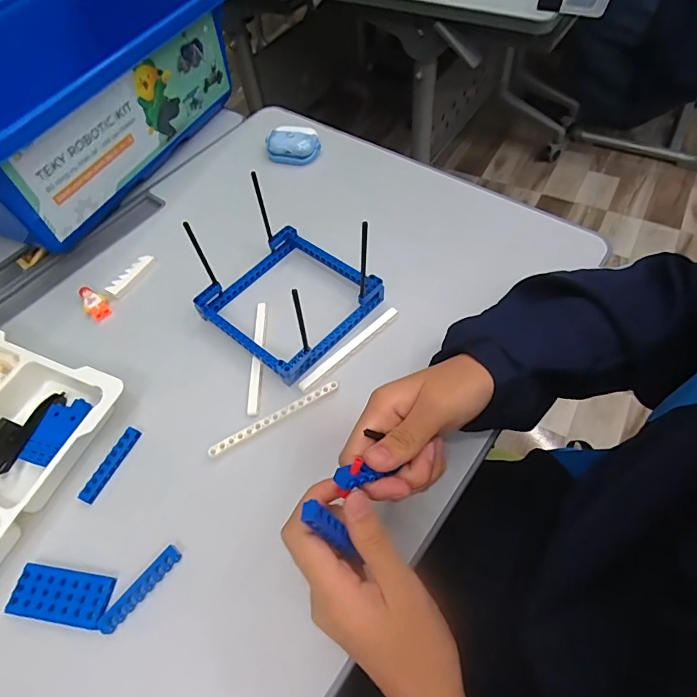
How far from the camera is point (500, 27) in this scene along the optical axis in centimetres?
77.3

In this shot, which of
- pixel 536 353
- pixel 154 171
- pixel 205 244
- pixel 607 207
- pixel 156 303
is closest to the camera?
pixel 536 353

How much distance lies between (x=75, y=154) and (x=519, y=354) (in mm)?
469

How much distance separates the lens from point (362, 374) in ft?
1.305

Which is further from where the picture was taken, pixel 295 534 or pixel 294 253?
pixel 294 253

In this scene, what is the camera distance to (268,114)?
1.965ft

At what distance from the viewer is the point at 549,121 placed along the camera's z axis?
1494 mm

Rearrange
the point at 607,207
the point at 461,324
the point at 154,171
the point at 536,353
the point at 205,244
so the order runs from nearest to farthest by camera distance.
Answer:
1. the point at 536,353
2. the point at 461,324
3. the point at 205,244
4. the point at 154,171
5. the point at 607,207

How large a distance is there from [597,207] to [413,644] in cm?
147.6

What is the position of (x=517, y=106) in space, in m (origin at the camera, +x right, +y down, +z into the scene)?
(0.564, -0.808, 1.466)

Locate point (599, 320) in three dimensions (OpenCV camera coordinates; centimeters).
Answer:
(19.0, -2.1, 33.2)

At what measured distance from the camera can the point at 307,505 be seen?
0.220m

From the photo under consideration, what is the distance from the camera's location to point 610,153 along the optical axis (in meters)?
1.505

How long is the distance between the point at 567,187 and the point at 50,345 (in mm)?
1525

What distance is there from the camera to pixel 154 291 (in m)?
0.456

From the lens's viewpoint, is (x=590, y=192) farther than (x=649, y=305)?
Yes

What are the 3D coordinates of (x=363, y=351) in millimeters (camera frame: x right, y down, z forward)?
(14, 3, 404)

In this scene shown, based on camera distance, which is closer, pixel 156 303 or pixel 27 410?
pixel 27 410

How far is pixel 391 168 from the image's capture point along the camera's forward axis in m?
0.527

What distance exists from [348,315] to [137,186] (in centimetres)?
34.2

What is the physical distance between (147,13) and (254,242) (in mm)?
378

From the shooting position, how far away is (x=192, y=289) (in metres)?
0.449

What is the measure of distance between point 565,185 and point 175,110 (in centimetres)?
133.0
